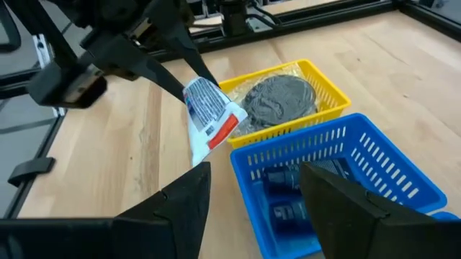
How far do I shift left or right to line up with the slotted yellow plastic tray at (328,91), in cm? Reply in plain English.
For the fingers to line up with the slotted yellow plastic tray at (328,91), the hand should shift 11.2 centimeters to the right.
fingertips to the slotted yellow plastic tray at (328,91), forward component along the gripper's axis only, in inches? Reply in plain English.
Along where the gripper points, the separation between its tips and the slotted yellow plastic tray at (328,91) is 7.9 inches.
